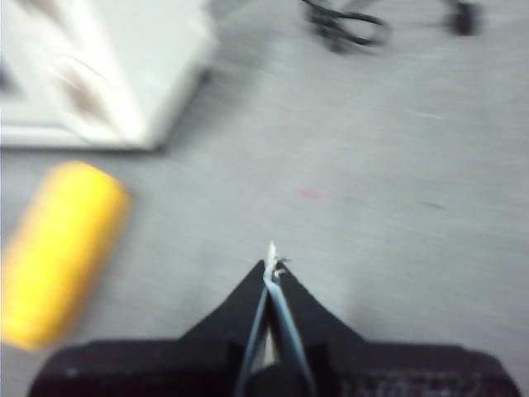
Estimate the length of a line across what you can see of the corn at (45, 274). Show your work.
Actual span ≈ 12.5 cm
Edges: (8, 343), (102, 171)
Span in pixels = √((102 − 8)² + (343 − 171)²) = 196 px
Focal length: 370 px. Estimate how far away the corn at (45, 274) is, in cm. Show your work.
Distance from the camera = focal length × actual span ÷ span in pixels = 370 × 12.5 ÷ 196 = 23.6 cm
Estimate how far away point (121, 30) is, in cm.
25.4
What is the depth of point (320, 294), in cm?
22.7
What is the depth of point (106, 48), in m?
0.255
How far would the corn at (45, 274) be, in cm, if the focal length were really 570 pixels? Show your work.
Distance from the camera = focal length × actual span ÷ span in pixels = 570 × 12.5 ÷ 196 = 36.4 cm
